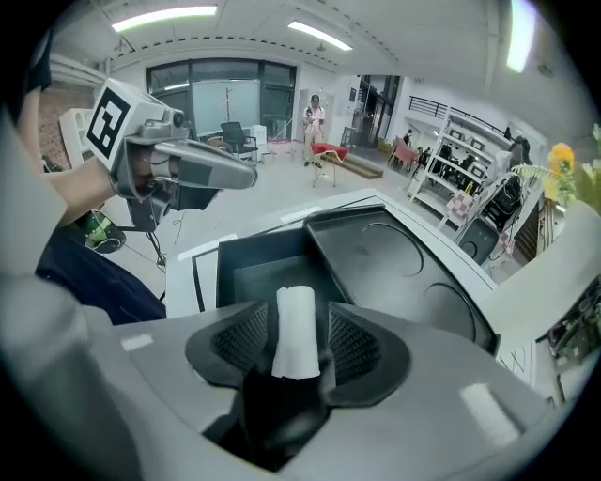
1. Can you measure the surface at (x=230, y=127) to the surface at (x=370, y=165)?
3.43 meters
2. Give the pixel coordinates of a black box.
(x=255, y=273)
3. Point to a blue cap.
blue cap not visible
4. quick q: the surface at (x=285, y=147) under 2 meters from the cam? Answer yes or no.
no
